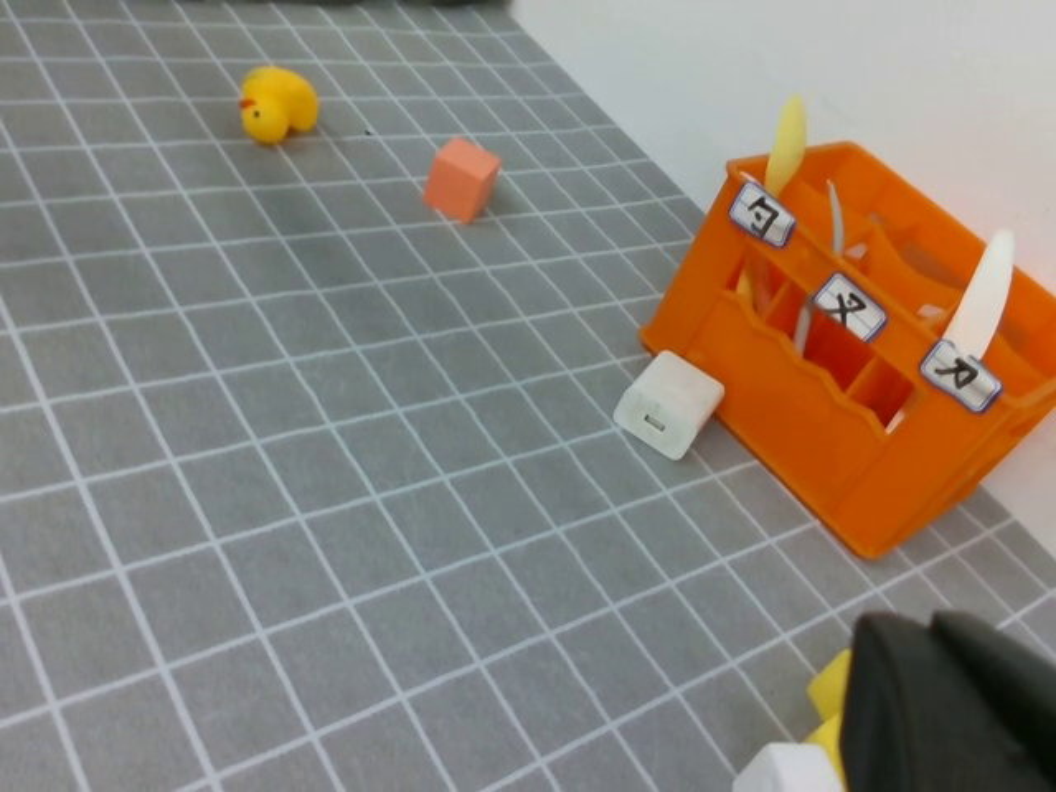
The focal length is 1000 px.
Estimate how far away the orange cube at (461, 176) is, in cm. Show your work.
Real size ≈ 5.0 cm
Opposite edges: (445, 214), (476, 146)
Apparent size = √((476 − 445)² + (214 − 146)²) = 75 px
Depth = focal length × real size ÷ apparent size = 1000 × 5.0 ÷ 75 = 66.7 cm
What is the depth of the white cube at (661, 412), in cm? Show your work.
Real size ≈ 5.1 cm
Opposite edges: (643, 440), (692, 367)
Apparent size = √((692 − 643)² + (440 − 367)²) = 88 px
Depth = focal length × real size ÷ apparent size = 1000 × 5.1 ÷ 88 = 58.0 cm
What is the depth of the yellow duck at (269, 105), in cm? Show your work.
Real size ≈ 5.1 cm
Opposite edges: (240, 105), (317, 105)
Apparent size = 317 − 240 = 77 px
Depth = focal length × real size ÷ apparent size = 1000 × 5.1 ÷ 77 = 66.2 cm
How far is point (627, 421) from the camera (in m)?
0.573
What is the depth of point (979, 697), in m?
0.094
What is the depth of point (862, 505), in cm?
56.2
